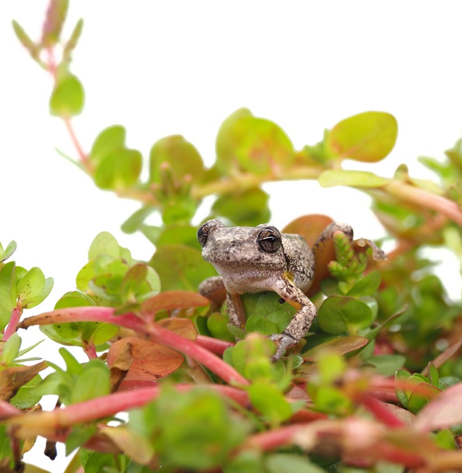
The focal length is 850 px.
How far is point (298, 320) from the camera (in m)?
0.141
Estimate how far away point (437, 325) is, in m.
0.177
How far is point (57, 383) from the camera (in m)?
0.117
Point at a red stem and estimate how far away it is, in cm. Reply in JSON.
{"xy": [105, 408], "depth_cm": 11.0}
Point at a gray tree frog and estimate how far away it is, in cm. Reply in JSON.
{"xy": [263, 270], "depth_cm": 15.3}
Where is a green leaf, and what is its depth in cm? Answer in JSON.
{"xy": [254, 144], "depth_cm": 17.6}
